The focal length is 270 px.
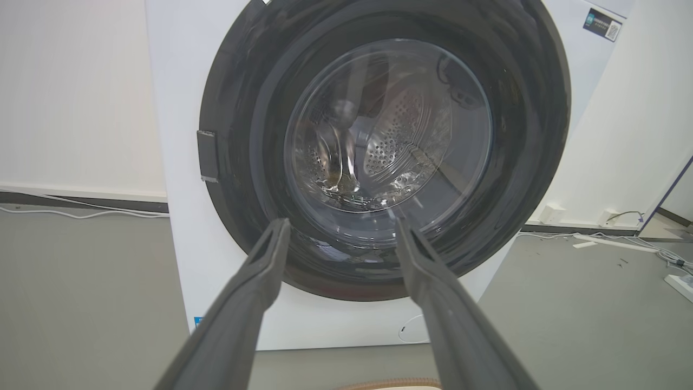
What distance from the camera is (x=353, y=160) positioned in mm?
387

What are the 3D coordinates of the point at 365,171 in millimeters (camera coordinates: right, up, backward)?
(34, 24, -398)

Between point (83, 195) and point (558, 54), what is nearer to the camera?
point (558, 54)

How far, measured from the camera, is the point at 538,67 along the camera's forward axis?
301mm

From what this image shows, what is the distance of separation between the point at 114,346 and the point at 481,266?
70.3cm

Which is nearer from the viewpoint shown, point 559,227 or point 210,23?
point 210,23

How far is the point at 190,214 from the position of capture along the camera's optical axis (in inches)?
14.39

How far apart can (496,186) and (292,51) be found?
0.339 meters

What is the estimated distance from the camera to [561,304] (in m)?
0.733

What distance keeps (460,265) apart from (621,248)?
1112 millimetres

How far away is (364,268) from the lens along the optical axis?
408 mm

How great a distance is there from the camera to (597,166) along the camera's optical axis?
0.886 metres

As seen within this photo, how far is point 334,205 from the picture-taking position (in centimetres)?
40.1

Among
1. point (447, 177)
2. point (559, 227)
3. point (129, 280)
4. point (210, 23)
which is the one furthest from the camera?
point (559, 227)

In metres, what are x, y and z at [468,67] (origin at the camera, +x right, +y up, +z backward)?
(0.153, 0.147, -0.316)

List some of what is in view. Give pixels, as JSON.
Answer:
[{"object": "power strip", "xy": [679, 285]}]

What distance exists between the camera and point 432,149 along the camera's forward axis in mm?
393

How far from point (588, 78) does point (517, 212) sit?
0.214 m
